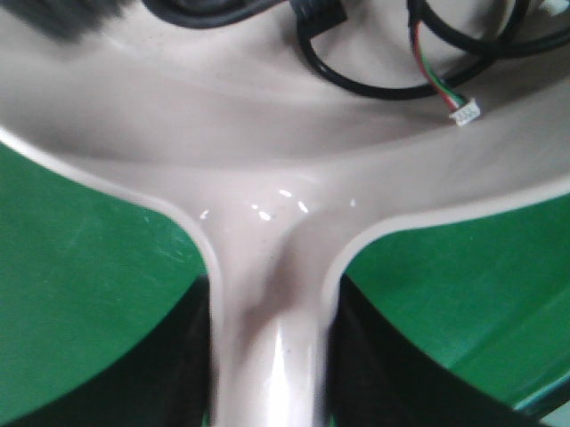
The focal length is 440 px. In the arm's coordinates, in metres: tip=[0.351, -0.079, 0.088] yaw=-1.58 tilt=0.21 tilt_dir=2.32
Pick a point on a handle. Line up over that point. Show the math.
Handle: at (272, 338)
Going straight down, the gripper lands at: (274, 302)
Gap right in the picture ≈ 0.003 m
Gap up in the picture ≈ 0.012 m, after correcting for the viewing angle (in raw pixels, the point is below the landing spot)
Picture right, in the arm's axes = (cos(yaw), sin(yaw)) = (cos(-1.58), sin(-1.58)) = (-0.009, -1.000)
Picture up, in the arm's axes = (-sin(yaw), cos(yaw)) = (1.000, -0.009)
Move = gap right × picture right + gap up × picture up = 0.003 × (-0.009, -1.000) + 0.012 × (1.000, -0.009) = (0.012, -0.003) m
Goal = tip + move = (0.351, -0.079) + (0.012, -0.003) = (0.363, -0.082) m
Length of the move = √(0.012² + (-0.003)²) = 0.012 m
Lined up before the move (within 0.02 m)? 0.012 < 0.02, so yes
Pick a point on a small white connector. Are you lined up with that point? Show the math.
Small white connector: at (464, 112)
Going straight down, the gripper lands at: (274, 302)
Gap right in the picture ≈ 0.046 m
Gap up in the picture ≈ 0.047 m
Picture right, in the arm's axes = (cos(yaw), sin(yaw)) = (cos(-1.58), sin(-1.58)) = (-0.009, -1.000)
Picture up, in the arm's axes = (-sin(yaw), cos(yaw)) = (1.000, -0.009)
Move = gap right × picture right + gap up × picture up = 0.046 × (-0.009, -1.000) + 0.047 × (1.000, -0.009) = (0.047, -0.046) m
Goal = tip + move = (0.351, -0.079) + (0.047, -0.046) = (0.398, -0.125) m
Length of the move = √(0.047² + (-0.046)²) = 0.066 m
Lined up (within 0.02 m)? 0.066 ≥ 0.02, so no
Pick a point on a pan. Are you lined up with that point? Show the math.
Pan: at (223, 116)
Going straight down, the gripper lands at: (274, 302)
Gap right in the picture ≈ -0.023 m
Gap up in the picture ≈ 0.037 m
Picture right, in the arm's axes = (cos(yaw), sin(yaw)) = (cos(-1.58), sin(-1.58)) = (-0.009, -1.000)
Picture up, in the arm's axes = (-sin(yaw), cos(yaw)) = (1.000, -0.009)
Move = gap right × picture right + gap up × picture up = -0.023 × (-0.009, -1.000) + 0.037 × (1.000, -0.009) = (0.037, 0.023) m
Goal = tip + move = (0.351, -0.079) + (0.037, 0.023) = (0.388, -0.056) m
Length of the move = √(0.037² + 0.023²) = 0.044 m
Lined up (within 0.02 m)? 0.044 ≥ 0.02, so no
